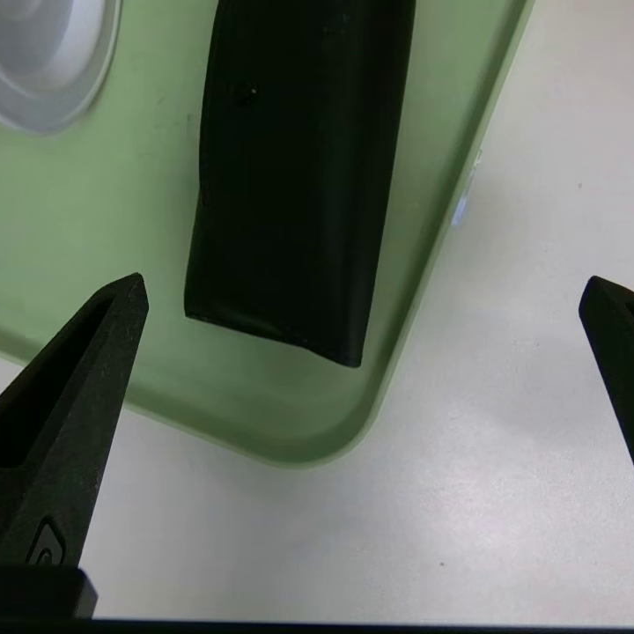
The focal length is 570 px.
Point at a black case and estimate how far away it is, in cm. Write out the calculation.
Position in the image: (309, 55)
Endpoints: (200, 159), (389, 184)
Apparent size = √((389 - 200)² + (184 - 159)²) = 191 px
Actual size ≈ 6.6 cm
Depth = focal length · actual size / apparent size = 570 · 6.6 / 191 = 19.7 cm
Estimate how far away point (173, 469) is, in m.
0.240
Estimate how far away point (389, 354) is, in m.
0.225
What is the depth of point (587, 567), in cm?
22.3
